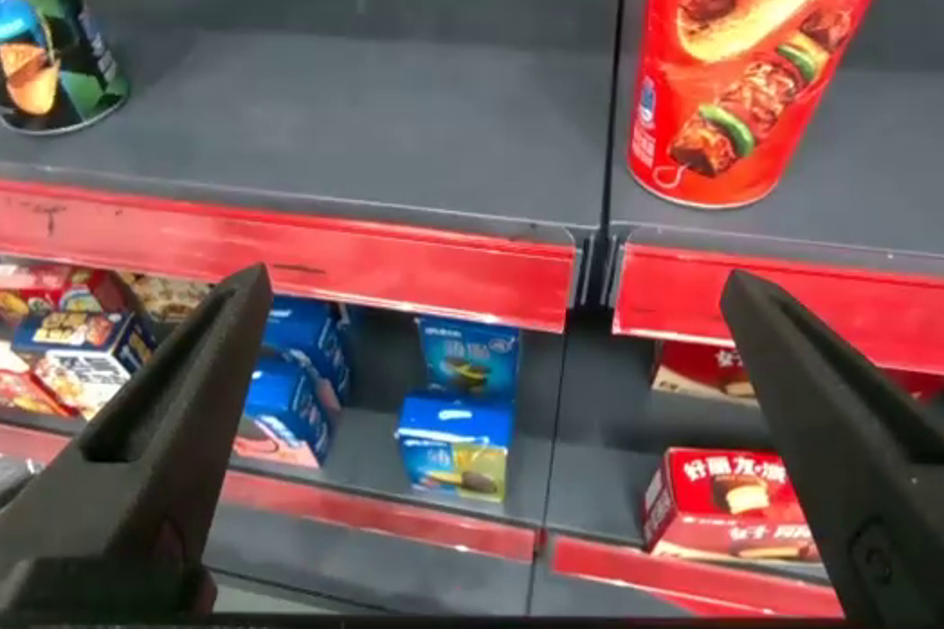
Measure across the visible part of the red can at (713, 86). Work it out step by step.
Physical size: about 6.5 cm
Endpoints: (636, 79), (821, 96)
Apparent size = sqrt((821 - 636)^2 + (96 - 79)^2) = 186 px
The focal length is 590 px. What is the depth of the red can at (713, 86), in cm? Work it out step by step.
Depth = focal length * physical size / apparent size = 590 * 6.5 / 186 = 20.6 cm
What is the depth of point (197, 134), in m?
0.301
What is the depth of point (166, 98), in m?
0.324
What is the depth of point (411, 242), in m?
0.255
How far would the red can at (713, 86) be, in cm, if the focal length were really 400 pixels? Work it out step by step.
Depth = focal length * physical size / apparent size = 400 * 6.5 / 186 = 14.0 cm
